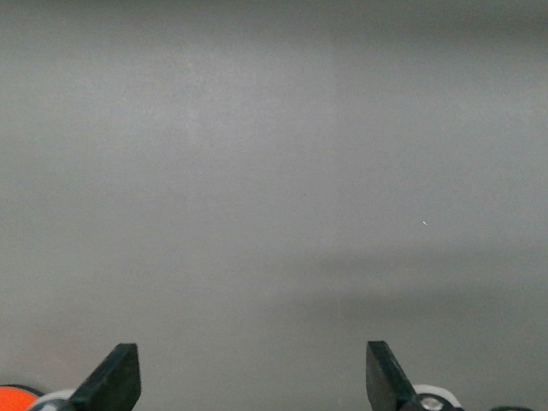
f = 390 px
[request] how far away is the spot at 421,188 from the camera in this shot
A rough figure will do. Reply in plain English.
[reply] In this image, the depth of the spot at 421,188 is roughly 59 centimetres.
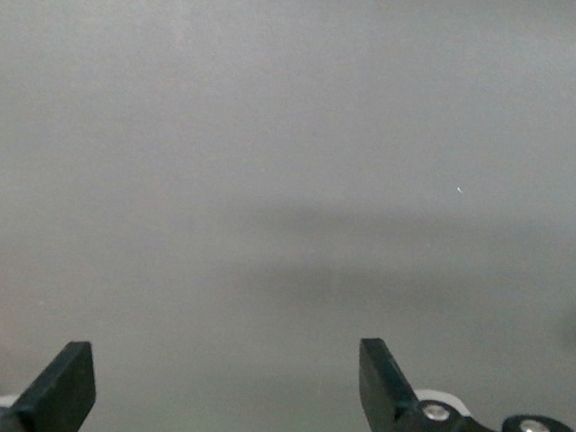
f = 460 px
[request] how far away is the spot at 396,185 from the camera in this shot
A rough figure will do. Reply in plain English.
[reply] In this image, the depth of the spot at 396,185 is roughly 56 centimetres.
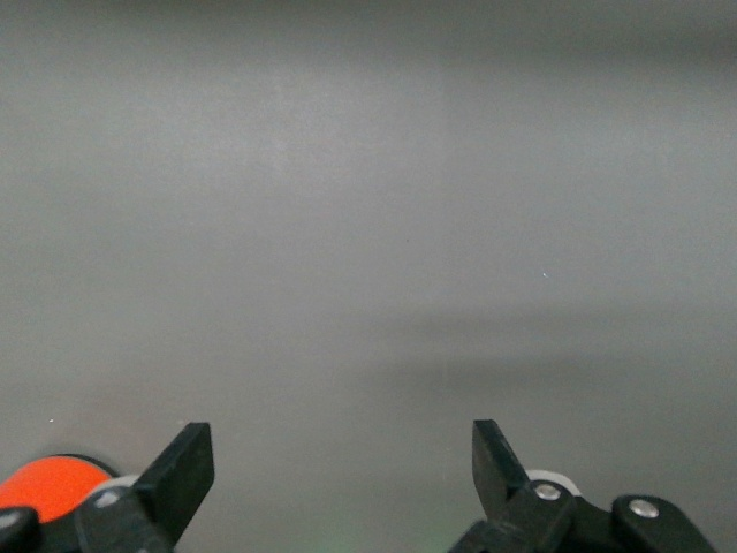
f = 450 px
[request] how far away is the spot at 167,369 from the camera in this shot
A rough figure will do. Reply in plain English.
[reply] In this image, the depth of the spot at 167,369 is roughly 62 centimetres.
